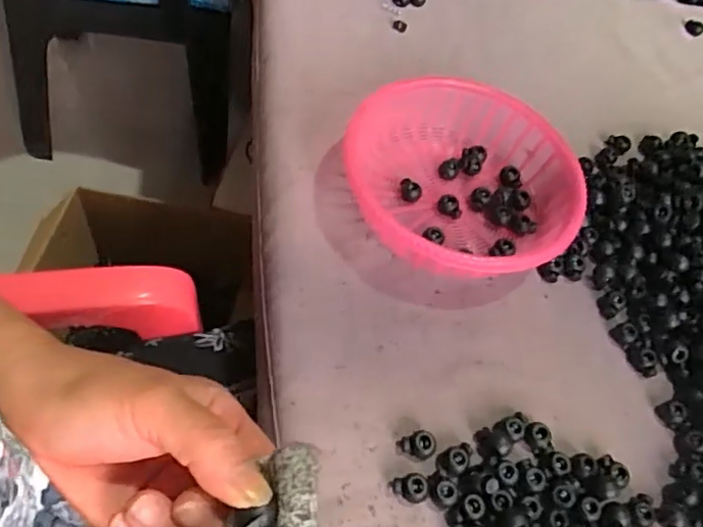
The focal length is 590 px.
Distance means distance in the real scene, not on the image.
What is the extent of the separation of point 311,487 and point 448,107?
333 millimetres

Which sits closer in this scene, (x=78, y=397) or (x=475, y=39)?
(x=78, y=397)

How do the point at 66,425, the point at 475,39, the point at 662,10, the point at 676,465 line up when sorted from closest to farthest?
the point at 66,425 → the point at 676,465 → the point at 475,39 → the point at 662,10

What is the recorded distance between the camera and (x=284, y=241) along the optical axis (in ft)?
1.33

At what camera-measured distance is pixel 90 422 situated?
22.5cm

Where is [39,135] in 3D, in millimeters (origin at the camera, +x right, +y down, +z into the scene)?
(-558, -229, 1063)

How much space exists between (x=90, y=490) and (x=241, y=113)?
0.88 metres

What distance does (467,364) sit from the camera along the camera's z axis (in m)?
0.39

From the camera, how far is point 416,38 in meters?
0.57

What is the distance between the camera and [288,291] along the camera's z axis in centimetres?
39.1

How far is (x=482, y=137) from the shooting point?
0.49 meters

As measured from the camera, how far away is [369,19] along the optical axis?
571 mm

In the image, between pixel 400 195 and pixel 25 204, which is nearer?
pixel 400 195

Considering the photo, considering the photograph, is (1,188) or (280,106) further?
(1,188)

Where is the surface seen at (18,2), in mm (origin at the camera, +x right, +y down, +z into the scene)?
(-495, -388, 885)

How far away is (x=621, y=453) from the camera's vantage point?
1.221ft

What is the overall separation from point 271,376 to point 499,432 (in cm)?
14.1

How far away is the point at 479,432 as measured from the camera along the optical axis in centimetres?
35.9

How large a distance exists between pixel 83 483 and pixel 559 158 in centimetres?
37.9

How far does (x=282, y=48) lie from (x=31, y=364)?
370 millimetres

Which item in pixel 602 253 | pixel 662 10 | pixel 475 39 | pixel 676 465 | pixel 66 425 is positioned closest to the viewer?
pixel 66 425

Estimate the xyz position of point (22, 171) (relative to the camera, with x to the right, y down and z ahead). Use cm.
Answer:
(-59.5, -16.7, 107.7)

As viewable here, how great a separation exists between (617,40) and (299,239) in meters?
0.45
